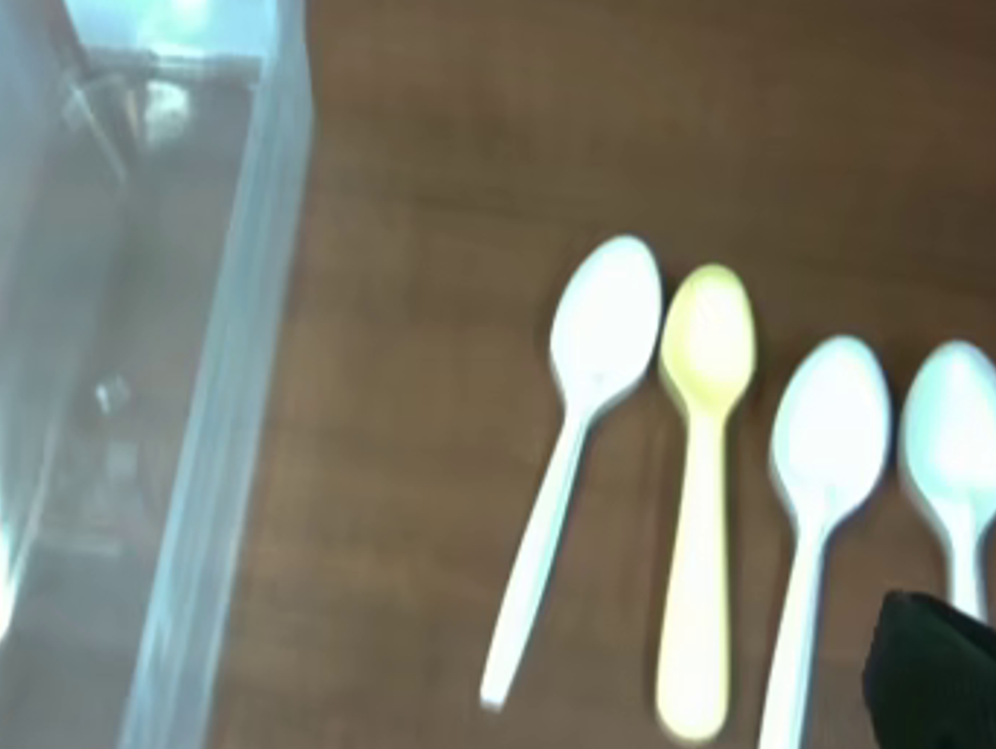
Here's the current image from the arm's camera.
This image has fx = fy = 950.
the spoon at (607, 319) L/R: right
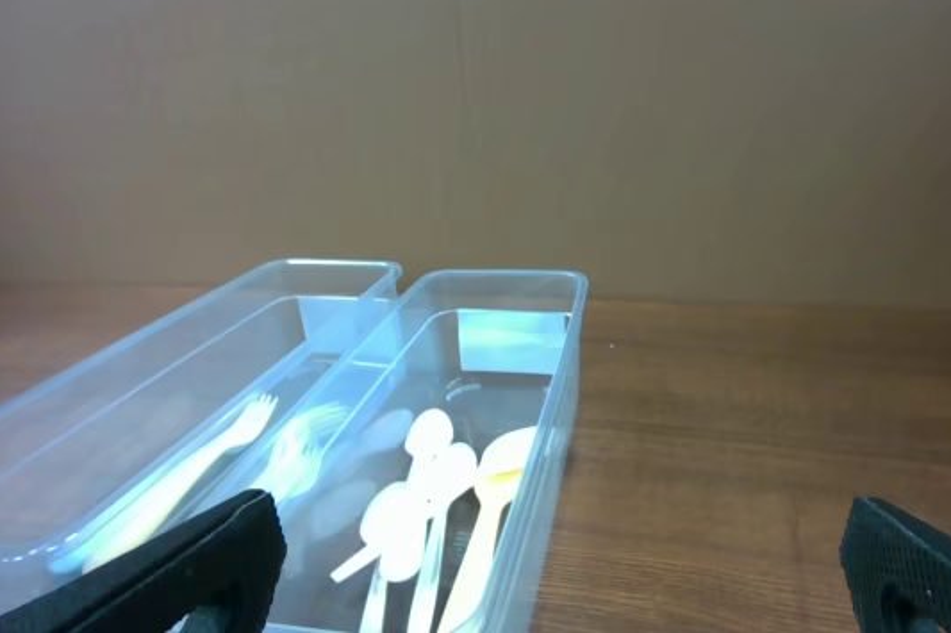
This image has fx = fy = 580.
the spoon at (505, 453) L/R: left
